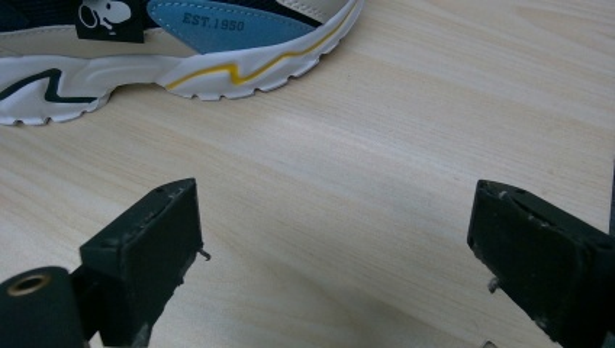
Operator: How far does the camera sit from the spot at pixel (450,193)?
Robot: 144 mm.
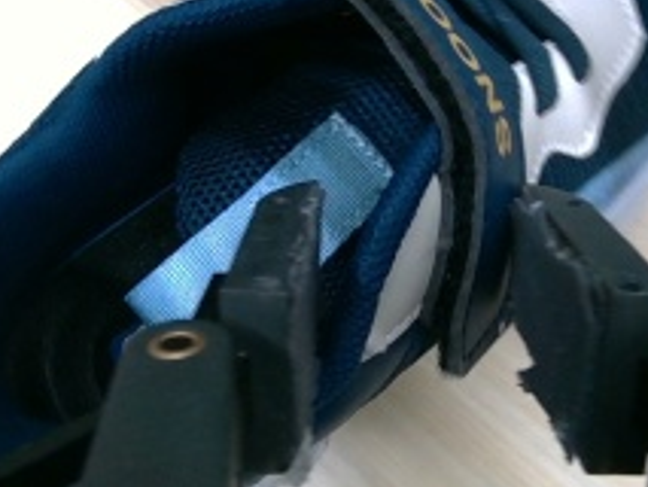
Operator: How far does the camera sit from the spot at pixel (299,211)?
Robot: 91 mm.
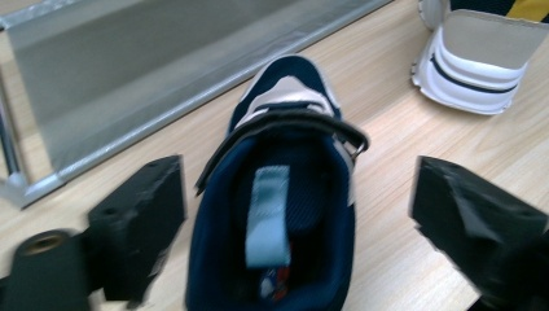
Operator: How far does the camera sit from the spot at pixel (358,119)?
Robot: 245 mm.
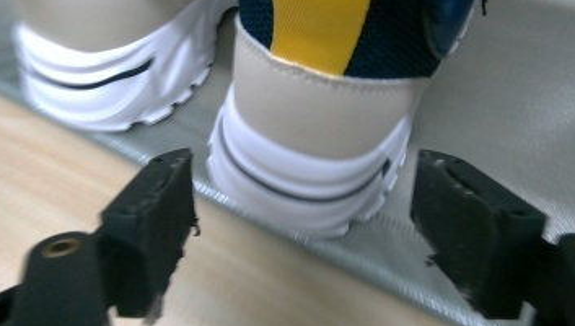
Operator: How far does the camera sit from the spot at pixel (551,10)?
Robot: 207 mm.
